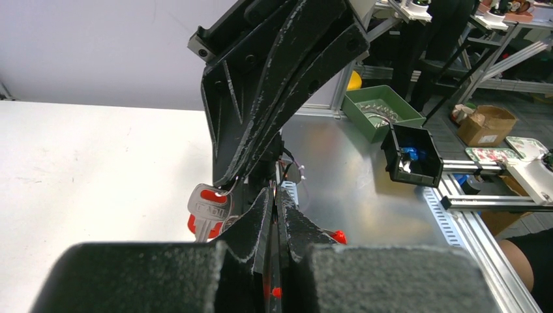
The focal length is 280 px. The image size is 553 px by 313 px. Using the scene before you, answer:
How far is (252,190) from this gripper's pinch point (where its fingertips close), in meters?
0.53

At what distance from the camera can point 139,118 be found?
2.636ft

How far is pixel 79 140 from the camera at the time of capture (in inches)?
28.25

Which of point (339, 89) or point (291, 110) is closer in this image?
point (291, 110)

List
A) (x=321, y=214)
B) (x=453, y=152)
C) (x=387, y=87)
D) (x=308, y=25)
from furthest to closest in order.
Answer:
(x=453, y=152)
(x=387, y=87)
(x=321, y=214)
(x=308, y=25)

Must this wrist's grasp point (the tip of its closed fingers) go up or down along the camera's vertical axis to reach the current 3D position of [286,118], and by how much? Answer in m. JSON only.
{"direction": "up", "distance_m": 0.043}

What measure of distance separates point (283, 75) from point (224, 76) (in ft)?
0.15

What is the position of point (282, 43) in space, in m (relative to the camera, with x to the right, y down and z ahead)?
(0.001, -0.063, 0.153)

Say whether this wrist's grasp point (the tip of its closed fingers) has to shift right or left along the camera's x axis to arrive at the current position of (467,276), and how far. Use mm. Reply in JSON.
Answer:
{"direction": "right", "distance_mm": 22}

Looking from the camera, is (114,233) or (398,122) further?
(398,122)

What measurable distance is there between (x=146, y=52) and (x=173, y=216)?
1.569ft

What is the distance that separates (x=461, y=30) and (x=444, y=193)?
1.22m

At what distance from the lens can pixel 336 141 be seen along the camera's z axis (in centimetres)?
84.2

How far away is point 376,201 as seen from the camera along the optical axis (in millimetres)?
701

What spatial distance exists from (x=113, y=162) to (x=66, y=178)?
3.95 inches

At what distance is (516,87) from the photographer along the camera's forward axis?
2.75m

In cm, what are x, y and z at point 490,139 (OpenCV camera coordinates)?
(170.4, -16.3, 226.6)

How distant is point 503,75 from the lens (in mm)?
2740

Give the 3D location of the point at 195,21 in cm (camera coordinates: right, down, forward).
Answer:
(-22.2, -36.1, 73.4)

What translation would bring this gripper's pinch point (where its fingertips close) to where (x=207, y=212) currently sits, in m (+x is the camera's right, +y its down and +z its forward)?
(-0.038, 0.011, 0.005)

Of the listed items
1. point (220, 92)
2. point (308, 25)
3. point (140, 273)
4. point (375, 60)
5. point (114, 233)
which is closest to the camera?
point (140, 273)

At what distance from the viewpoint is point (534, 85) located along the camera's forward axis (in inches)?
110.61

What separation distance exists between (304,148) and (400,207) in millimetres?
294

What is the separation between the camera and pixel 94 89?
842 millimetres

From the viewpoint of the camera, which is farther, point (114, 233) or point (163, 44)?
point (163, 44)

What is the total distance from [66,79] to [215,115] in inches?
34.87

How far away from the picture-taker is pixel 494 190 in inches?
30.80
